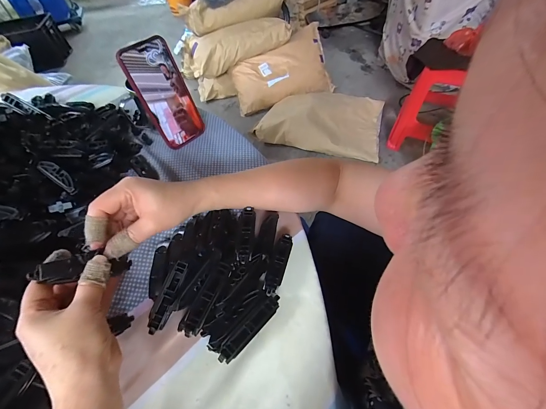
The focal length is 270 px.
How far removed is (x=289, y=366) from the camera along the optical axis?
0.268 meters

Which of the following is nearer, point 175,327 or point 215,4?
point 175,327

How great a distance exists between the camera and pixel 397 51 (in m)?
1.992

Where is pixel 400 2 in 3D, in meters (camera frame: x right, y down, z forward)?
(0.892, -1.410, 1.900)

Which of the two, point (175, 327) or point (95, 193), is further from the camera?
point (95, 193)

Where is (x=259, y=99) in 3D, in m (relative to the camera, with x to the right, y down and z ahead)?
(-0.094, -0.724, 1.875)

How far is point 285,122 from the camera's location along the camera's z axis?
156.7cm

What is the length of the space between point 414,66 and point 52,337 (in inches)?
64.59

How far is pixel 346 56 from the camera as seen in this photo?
96.09 inches

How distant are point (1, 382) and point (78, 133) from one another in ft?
1.085

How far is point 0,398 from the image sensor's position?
0.222m

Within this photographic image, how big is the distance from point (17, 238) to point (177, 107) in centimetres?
28.2

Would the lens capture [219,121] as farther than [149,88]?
Yes

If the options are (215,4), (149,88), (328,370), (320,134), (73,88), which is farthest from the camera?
(215,4)

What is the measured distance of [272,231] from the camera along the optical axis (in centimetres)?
34.8

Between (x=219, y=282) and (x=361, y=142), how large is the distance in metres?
1.543

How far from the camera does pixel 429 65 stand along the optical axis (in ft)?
4.191

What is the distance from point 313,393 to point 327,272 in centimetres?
20.4

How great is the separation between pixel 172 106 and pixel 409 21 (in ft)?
6.701

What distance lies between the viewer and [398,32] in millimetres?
1929

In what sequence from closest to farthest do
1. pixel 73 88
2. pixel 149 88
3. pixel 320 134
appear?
pixel 149 88
pixel 73 88
pixel 320 134

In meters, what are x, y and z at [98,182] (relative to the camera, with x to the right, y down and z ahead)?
(-0.249, -0.032, 0.389)

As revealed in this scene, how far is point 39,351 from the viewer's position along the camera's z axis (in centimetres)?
20.5
